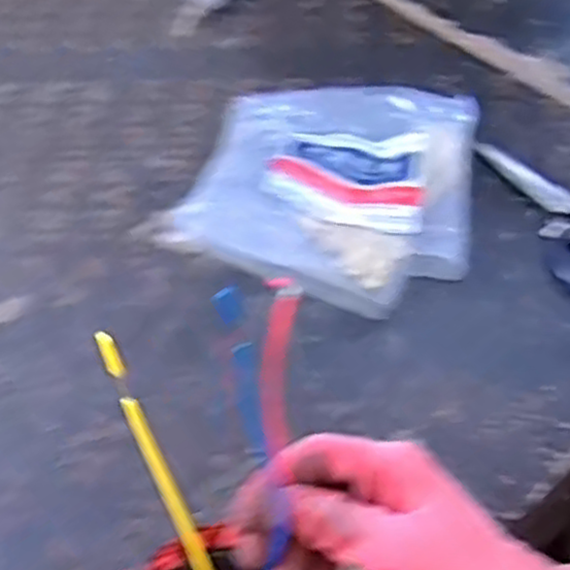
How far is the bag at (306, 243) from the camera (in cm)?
60.6
